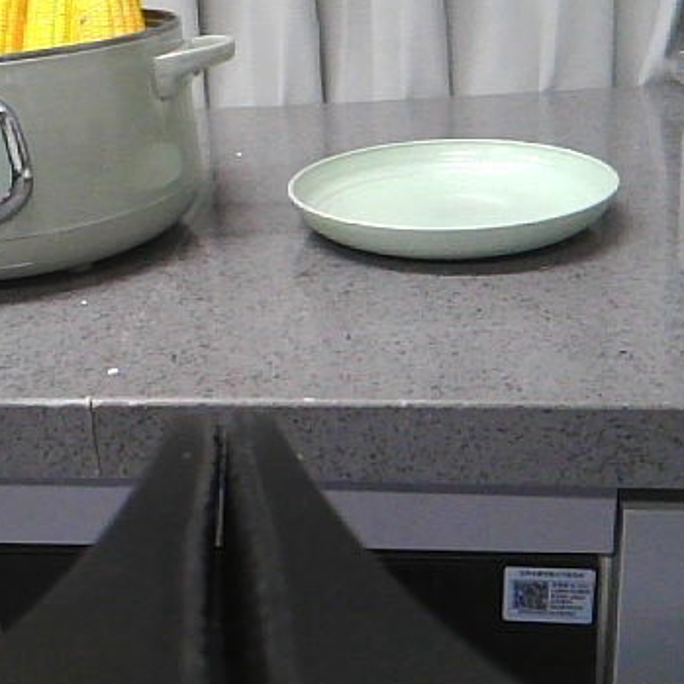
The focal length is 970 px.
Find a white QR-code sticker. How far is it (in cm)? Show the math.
Pixel: (549, 594)
Endpoints: (504, 594), (594, 596)
Span in the image = sqrt((594 - 504)**2 + (596 - 594)**2) = 90 px
Real span ~ 3.9 cm
Distance from the camera = focal length * real span / span in the image = 970 * 3.9 / 90 = 42.0 cm
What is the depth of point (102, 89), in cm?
53.4
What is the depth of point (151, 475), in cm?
10.0
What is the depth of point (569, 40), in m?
0.953
